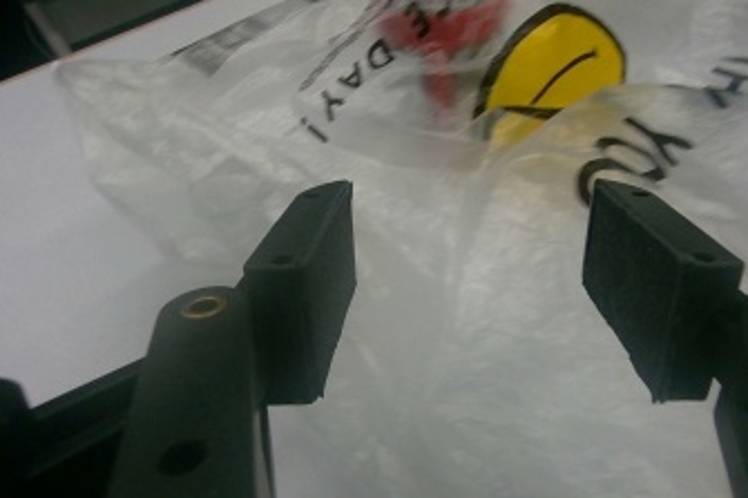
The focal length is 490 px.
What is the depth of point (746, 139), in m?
0.244
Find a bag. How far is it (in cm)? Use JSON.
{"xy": [503, 333], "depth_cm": 18.4}
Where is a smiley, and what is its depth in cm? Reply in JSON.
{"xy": [552, 68], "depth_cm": 23.5}
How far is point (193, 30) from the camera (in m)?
0.404
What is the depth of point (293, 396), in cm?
8.5
